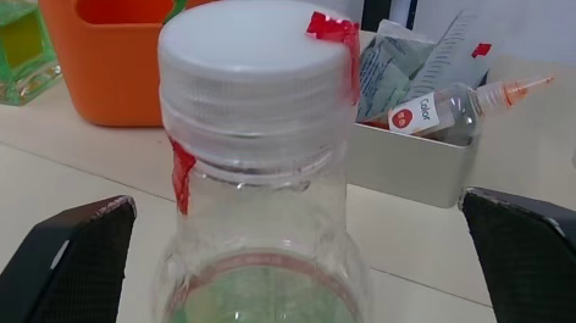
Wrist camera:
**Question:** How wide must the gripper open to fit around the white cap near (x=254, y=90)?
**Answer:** That'd be about 3.1 centimeters.

